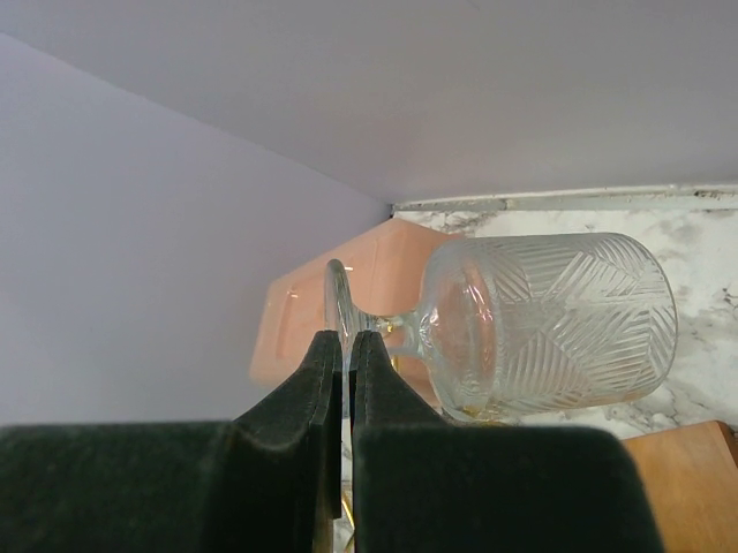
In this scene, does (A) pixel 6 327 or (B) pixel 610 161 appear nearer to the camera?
(B) pixel 610 161

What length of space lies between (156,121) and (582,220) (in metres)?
0.722

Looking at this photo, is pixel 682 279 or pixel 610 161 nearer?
pixel 682 279

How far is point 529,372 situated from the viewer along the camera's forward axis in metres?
0.144

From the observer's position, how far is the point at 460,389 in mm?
149

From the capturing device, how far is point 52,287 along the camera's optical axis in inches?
29.74

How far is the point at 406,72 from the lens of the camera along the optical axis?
43.8cm

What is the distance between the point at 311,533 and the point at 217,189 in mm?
871

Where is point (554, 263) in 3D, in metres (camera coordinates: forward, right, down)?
(0.153, 0.062, -0.005)

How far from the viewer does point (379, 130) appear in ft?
2.016

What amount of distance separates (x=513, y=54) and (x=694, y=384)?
0.331m

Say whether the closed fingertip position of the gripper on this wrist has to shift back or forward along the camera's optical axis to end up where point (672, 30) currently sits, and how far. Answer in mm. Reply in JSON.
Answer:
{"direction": "forward", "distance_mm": 133}

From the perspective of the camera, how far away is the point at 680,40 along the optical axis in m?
0.288

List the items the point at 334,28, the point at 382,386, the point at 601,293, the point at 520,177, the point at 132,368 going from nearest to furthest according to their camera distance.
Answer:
the point at 382,386 < the point at 601,293 < the point at 334,28 < the point at 520,177 < the point at 132,368

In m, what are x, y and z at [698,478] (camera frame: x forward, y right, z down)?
(0.365, 0.266, 0.163)

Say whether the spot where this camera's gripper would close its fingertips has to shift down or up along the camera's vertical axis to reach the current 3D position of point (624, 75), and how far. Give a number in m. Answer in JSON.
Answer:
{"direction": "up", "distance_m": 0.174}

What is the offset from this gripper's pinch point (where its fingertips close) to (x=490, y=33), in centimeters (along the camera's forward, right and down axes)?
(19.2, 9.6, -20.6)

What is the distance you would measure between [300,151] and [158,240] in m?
0.307

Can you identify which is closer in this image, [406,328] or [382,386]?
[382,386]

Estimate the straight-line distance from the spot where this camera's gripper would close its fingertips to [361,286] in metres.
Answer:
0.393

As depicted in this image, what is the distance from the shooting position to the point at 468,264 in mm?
153

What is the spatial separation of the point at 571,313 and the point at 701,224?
40.2cm

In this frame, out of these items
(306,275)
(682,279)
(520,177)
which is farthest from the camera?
(306,275)

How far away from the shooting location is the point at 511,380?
5.68 inches

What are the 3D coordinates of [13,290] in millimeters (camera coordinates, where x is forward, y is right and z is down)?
(731, -586, 20)

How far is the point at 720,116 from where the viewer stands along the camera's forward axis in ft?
1.153

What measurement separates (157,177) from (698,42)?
795 millimetres
